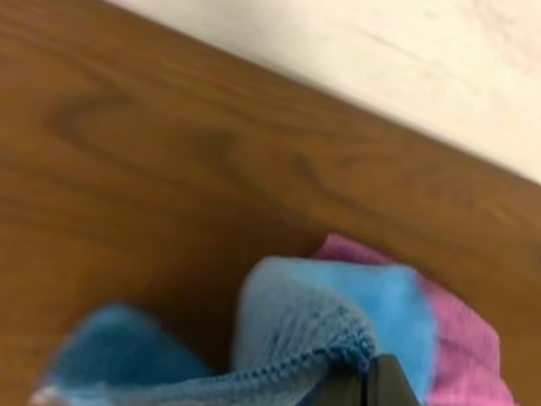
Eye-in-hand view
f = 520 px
How far is pixel (222,181) from me, looking through this camera? Roughly is fine.
37 cm

Checking: how far is pixel (203,373) from my camera right now? Roughly is fine.
33 cm

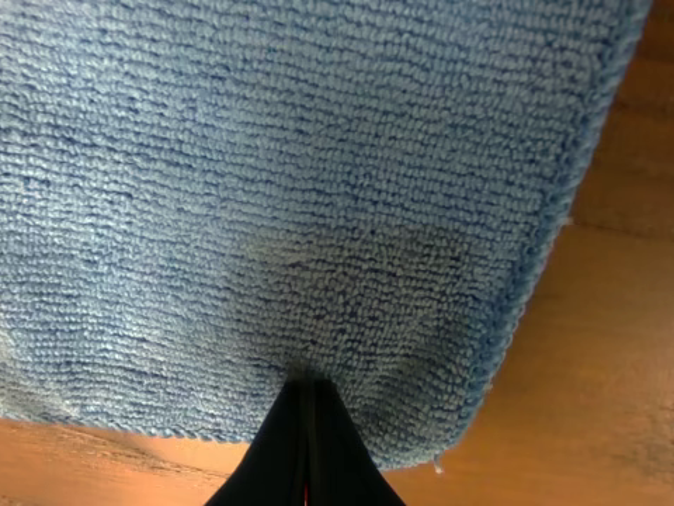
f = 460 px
How far is pixel (496,236) from me, looking through this camera? Roughly is fine.
8 cm

Checking: how far is pixel (443,446) from my camera right now? Roughly is fine.
10 cm

